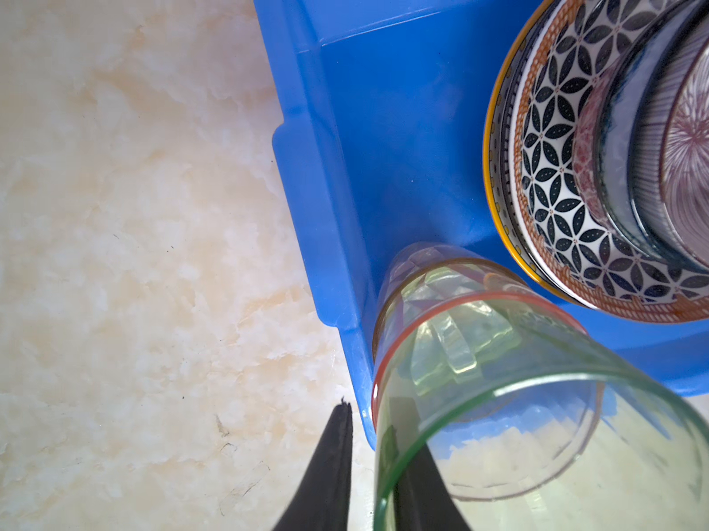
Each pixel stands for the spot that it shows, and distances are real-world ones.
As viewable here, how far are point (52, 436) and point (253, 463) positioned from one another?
7.07 inches

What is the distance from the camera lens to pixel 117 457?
0.29 m

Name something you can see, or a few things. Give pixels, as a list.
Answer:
- green tumbler [537,436]

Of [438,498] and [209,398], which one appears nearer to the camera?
[438,498]

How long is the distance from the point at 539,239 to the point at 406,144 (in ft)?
0.35

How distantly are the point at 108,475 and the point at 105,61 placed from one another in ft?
1.08

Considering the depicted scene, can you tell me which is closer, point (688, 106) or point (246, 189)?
point (688, 106)

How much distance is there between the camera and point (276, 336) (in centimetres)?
25.5

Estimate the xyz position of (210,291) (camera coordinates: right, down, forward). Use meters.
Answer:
(-0.116, 0.019, 0.249)

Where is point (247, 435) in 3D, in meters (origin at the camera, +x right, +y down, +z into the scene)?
(-0.095, 0.142, 0.277)

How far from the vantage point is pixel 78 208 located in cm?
23.9

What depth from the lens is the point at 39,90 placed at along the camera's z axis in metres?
0.22

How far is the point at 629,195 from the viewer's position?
0.12 metres

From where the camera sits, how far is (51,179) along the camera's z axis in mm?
235

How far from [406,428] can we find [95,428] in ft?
1.10

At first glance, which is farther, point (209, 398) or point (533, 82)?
point (209, 398)

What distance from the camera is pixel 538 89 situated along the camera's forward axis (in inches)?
6.43

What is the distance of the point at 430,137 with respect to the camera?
210 mm
